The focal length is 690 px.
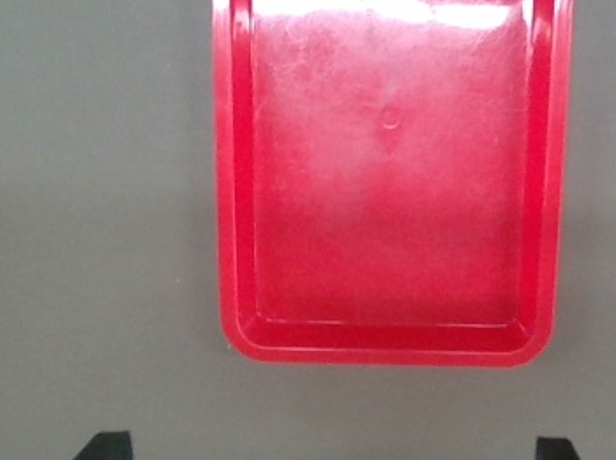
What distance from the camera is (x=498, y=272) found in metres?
0.55

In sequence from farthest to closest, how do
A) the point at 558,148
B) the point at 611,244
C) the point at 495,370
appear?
the point at 495,370
the point at 611,244
the point at 558,148

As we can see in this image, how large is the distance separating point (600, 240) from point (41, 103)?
18.41 inches

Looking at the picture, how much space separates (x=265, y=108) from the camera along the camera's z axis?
1.799 ft

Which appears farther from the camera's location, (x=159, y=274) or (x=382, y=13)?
(x=159, y=274)

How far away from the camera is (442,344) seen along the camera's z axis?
0.55 m

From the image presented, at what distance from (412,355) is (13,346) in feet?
1.13

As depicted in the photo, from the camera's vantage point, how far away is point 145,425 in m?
0.62

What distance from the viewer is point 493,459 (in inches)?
23.12

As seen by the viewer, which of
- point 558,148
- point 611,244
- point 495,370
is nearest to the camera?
point 558,148

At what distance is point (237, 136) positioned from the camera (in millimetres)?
532

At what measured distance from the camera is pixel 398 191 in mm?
548

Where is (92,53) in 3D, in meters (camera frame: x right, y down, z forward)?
(-0.170, -0.141, 0.559)

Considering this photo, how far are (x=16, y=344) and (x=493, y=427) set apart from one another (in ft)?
1.37

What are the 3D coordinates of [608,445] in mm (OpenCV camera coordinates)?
(259, 187, 571)

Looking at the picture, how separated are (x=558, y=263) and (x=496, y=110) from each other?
0.14 metres

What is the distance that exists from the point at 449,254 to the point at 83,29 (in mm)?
343

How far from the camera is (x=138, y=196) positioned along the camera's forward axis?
57.9 cm

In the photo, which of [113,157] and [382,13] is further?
[113,157]

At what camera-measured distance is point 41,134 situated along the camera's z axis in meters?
0.58

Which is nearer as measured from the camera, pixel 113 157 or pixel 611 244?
pixel 611 244

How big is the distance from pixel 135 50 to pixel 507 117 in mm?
300

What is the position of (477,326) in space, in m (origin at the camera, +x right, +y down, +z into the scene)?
(0.141, 0.081, 0.560)
